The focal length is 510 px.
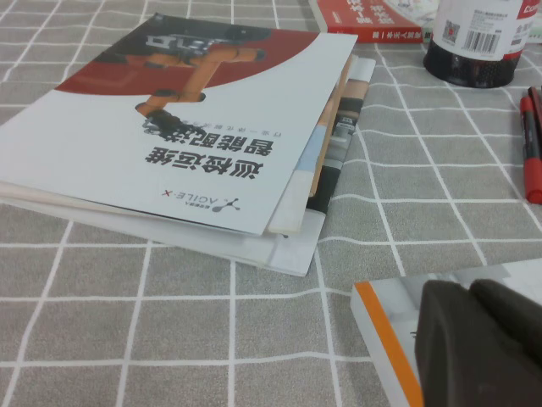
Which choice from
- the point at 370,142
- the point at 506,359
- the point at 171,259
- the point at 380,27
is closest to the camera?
the point at 506,359

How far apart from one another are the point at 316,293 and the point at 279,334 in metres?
0.03

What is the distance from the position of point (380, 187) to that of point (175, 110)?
16.6cm

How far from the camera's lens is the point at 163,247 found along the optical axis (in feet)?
0.99

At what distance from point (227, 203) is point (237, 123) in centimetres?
9.4

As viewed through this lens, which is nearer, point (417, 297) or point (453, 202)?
point (417, 297)

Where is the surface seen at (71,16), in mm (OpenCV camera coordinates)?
(-212, -212, 567)

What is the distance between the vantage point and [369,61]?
0.49m

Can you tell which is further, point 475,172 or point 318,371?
point 475,172

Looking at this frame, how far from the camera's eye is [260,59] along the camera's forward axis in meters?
0.46

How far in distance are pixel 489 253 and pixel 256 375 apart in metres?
0.16

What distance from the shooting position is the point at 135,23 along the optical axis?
0.56 m

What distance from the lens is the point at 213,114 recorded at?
0.39 metres

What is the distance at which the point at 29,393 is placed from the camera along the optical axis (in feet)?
0.76

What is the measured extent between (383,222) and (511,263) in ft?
0.25

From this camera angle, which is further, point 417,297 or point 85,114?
point 85,114

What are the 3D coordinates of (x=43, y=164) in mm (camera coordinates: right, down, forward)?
(-148, -30, 345)

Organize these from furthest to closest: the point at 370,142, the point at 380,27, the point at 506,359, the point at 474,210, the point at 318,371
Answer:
the point at 380,27 → the point at 370,142 → the point at 474,210 → the point at 318,371 → the point at 506,359

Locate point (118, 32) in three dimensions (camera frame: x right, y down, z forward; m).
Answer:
(-0.152, -0.184, 0.537)

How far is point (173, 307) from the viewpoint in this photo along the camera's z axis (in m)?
0.27

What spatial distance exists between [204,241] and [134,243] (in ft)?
0.14

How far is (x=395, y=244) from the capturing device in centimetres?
30.8

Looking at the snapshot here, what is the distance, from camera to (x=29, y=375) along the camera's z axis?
0.786ft
